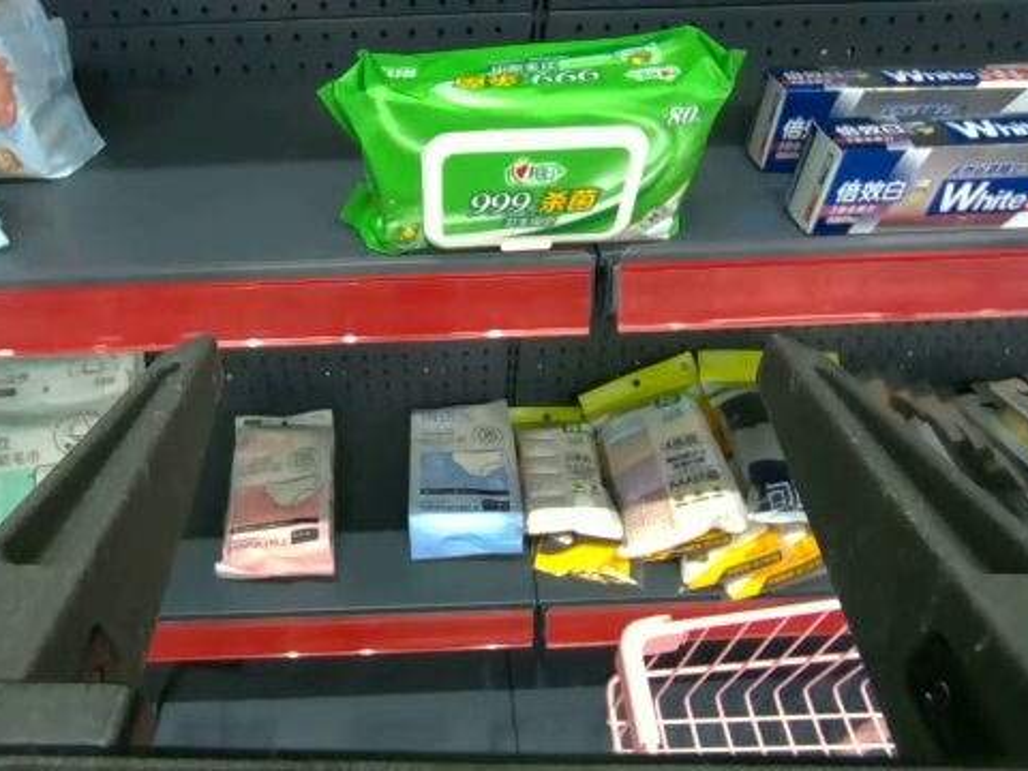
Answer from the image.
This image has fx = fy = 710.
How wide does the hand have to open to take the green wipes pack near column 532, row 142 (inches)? 4.0
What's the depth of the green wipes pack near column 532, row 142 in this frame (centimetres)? 33.6
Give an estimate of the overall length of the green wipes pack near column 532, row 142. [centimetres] 16.7
